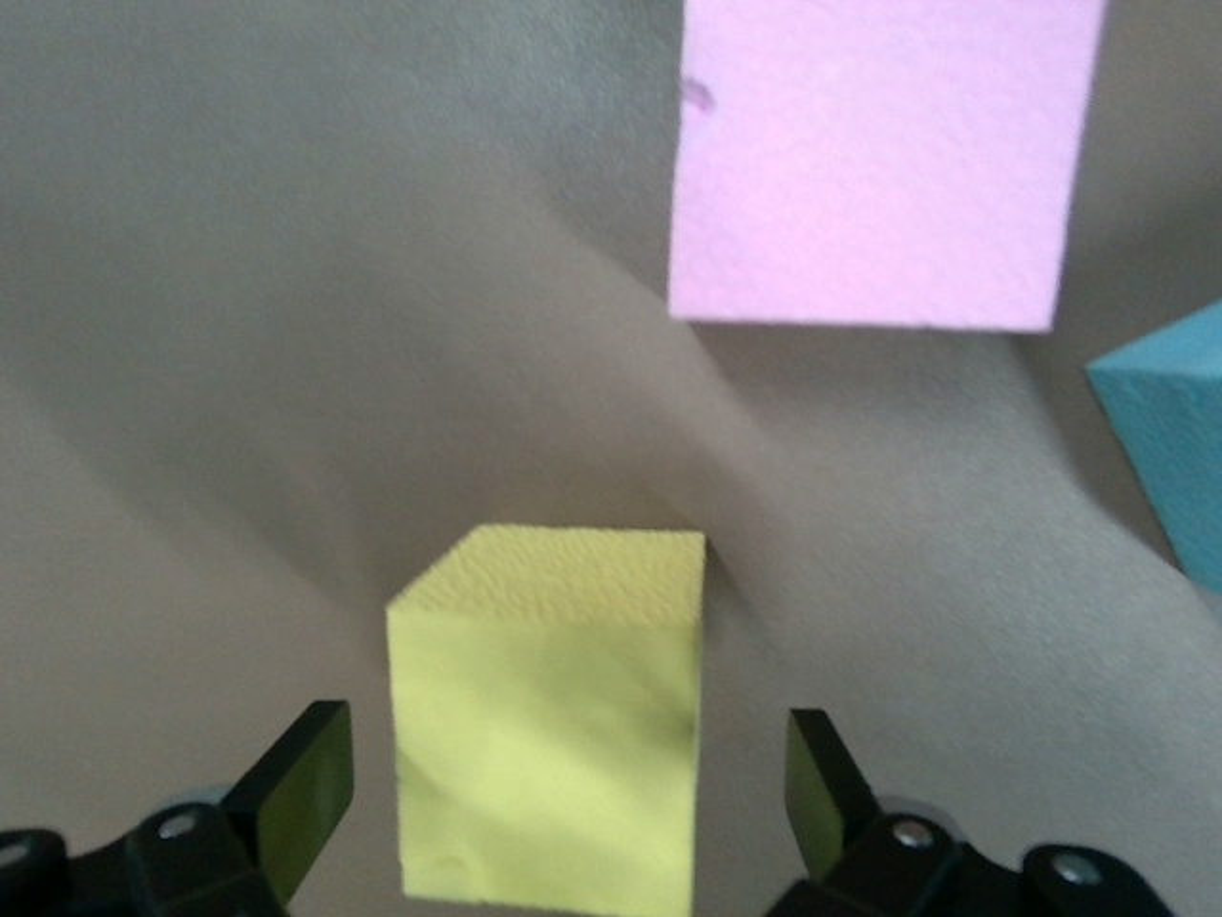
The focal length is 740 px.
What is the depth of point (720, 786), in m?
0.201
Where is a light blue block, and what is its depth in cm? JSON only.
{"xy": [1175, 459], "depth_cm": 15.3}
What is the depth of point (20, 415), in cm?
21.0
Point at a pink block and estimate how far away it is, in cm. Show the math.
Position in the image: (871, 153)
Edges: (679, 154), (1076, 166)
Apparent size = √((1076 − 679)² + (166 − 154)²) = 397 px
Actual size ≈ 5.9 cm
Distance from the camera = focal length × actual size / apparent size = 740 × 5.9 / 397 = 11.0 cm
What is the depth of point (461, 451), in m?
0.194
